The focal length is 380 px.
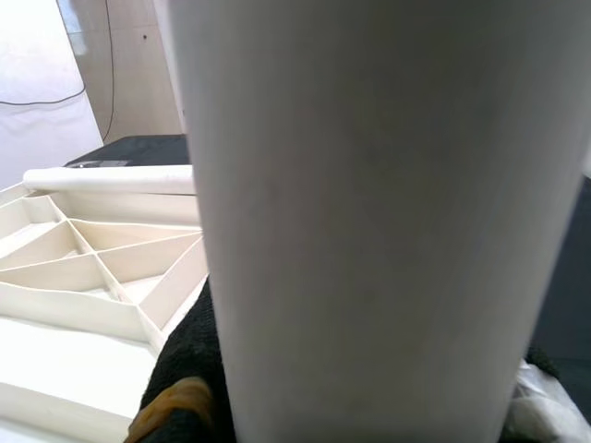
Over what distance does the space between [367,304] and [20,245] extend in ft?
0.966

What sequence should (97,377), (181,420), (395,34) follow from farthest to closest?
(97,377)
(181,420)
(395,34)

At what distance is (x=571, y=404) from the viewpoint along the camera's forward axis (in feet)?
0.205

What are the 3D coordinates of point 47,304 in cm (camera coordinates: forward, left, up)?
(20.0, 13.5, -4.6)

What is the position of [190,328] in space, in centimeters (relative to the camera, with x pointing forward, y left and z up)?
(7.1, 2.0, -2.1)

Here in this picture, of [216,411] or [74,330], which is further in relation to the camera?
[74,330]

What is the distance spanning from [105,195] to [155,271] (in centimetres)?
11.6

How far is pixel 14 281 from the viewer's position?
0.761ft

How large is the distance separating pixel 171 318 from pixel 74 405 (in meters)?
0.067

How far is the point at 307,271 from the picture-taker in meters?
0.050

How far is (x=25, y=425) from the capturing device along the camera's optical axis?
0.161 meters

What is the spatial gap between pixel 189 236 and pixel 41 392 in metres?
0.122

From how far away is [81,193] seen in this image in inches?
12.78

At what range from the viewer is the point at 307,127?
0.143 feet

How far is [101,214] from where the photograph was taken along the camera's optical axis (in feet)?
1.084

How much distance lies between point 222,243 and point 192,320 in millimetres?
25

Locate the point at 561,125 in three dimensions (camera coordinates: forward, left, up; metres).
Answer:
(0.044, -0.032, 0.011)

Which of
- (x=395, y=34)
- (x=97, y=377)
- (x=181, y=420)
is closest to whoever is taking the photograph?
(x=395, y=34)

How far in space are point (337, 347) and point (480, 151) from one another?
0.107 feet

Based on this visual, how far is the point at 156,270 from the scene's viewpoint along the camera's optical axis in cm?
25.2

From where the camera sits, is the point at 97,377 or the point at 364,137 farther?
the point at 97,377

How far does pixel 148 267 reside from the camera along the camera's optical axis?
0.253 metres
